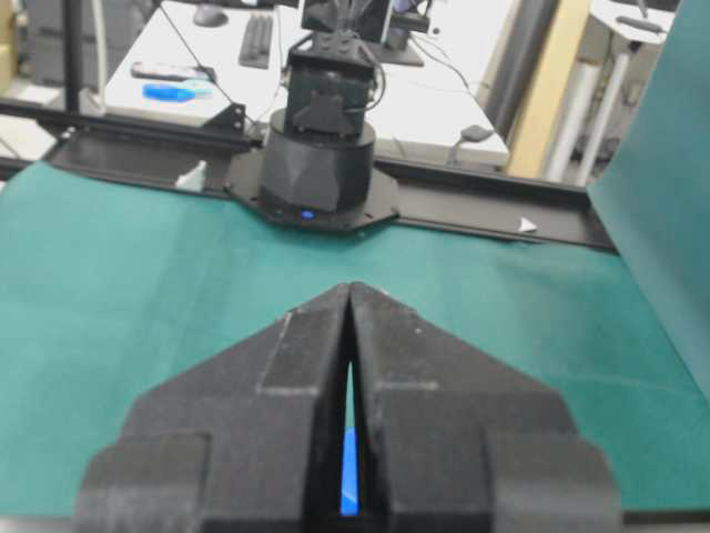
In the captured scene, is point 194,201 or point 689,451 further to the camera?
point 194,201

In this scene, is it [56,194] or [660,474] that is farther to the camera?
[56,194]

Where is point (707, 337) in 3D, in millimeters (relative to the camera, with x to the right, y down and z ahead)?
(320, 53, 645)

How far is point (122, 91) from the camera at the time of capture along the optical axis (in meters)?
1.14

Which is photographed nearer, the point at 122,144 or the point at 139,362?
the point at 139,362

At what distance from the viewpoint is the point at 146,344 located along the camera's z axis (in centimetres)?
56.1

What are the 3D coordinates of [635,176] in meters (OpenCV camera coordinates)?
(0.322, -0.115, 0.816)

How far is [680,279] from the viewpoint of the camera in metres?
0.70

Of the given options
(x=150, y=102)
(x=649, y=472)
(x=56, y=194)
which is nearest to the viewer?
(x=649, y=472)

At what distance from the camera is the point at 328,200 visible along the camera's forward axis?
78.1 centimetres

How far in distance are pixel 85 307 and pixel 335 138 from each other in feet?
1.05

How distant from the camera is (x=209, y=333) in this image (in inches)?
23.06

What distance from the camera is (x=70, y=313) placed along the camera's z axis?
577mm

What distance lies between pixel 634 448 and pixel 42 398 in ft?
1.43

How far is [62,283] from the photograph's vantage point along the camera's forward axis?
61.2 centimetres

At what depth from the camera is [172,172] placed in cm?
84.7

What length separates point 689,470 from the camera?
0.54m

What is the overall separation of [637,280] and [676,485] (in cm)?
30.7

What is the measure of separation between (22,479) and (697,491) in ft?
1.52

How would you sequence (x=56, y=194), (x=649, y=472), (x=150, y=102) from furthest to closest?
(x=150, y=102) > (x=56, y=194) > (x=649, y=472)

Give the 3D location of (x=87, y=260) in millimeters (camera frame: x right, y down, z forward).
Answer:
(-237, -15, 648)

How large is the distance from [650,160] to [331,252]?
0.36 m

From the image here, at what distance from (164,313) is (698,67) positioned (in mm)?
556
